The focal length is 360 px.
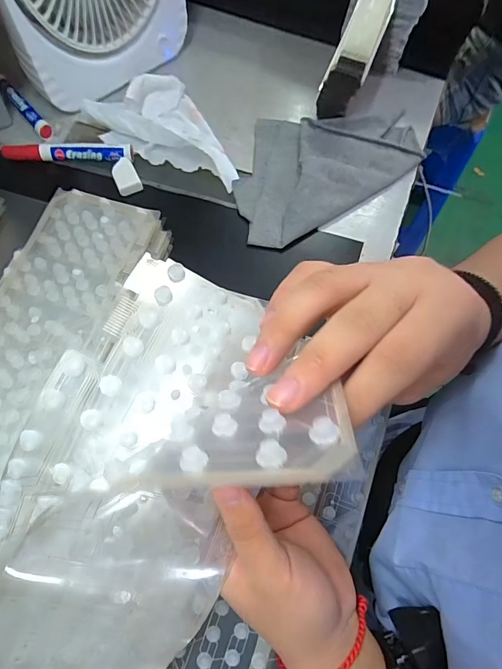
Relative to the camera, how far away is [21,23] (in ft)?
1.295

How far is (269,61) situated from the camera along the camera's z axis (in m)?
0.540

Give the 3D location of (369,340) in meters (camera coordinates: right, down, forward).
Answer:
(0.045, 0.006, 0.149)

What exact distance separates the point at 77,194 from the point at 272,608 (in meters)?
0.385

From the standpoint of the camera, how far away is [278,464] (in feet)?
0.381

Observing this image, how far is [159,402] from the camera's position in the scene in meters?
0.177

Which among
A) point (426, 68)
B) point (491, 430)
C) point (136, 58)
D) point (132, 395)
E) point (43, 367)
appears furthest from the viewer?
point (426, 68)

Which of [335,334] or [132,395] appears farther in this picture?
[132,395]

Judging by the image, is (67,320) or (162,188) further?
(162,188)

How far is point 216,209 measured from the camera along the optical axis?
16.55 inches

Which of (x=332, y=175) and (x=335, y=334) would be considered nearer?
(x=335, y=334)

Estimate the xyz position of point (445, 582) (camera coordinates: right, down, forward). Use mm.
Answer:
(112, 146, 194)

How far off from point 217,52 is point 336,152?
215 mm

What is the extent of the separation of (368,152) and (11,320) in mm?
405

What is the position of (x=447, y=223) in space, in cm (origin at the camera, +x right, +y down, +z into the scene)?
(93.1, -47.5, 201.8)

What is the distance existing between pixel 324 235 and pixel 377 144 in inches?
5.15

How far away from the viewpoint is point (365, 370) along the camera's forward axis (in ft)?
0.492

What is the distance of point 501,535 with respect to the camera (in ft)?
0.637

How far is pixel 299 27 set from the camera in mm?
560

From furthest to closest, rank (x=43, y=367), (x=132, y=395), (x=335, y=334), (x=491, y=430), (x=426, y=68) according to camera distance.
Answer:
(x=426, y=68) → (x=43, y=367) → (x=491, y=430) → (x=132, y=395) → (x=335, y=334)

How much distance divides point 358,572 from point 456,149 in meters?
1.307

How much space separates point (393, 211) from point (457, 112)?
0.908m

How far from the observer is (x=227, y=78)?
0.513m
